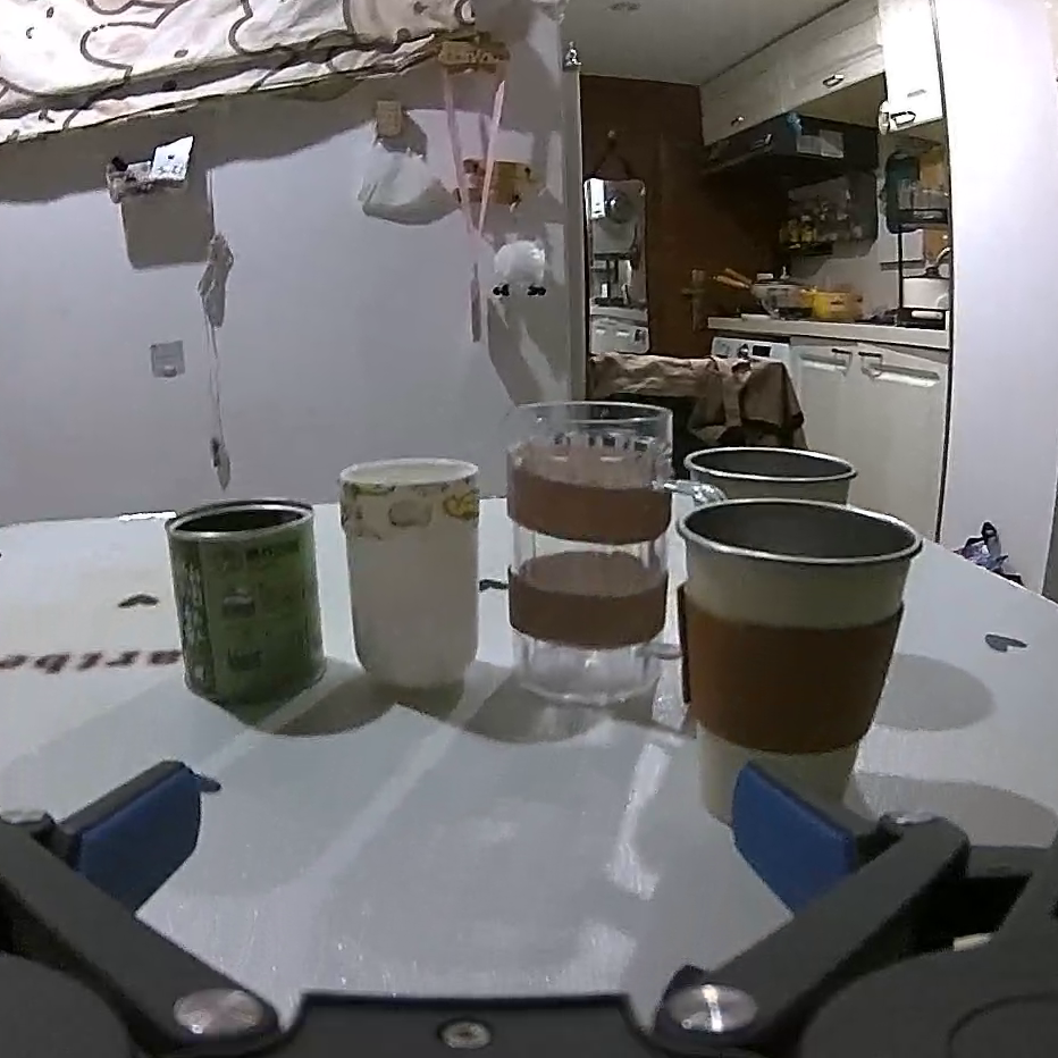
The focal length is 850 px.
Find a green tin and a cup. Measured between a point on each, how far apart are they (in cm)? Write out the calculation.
Green tin: pixel (243, 557), depth ≈ 36.6 cm
Cup: pixel (408, 512), depth ≈ 35.8 cm
Gap across the image ≈ 7.7 cm
Depth gap = 36.6 - 35.8 = 0.8 cm
Total distance = sqrt(gap across the image^2 + depth gap^2) = sqrt(7.7^2 + 0.8^2) = 7.7 cm
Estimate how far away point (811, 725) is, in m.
0.248
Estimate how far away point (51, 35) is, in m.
1.057
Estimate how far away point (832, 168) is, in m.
2.742
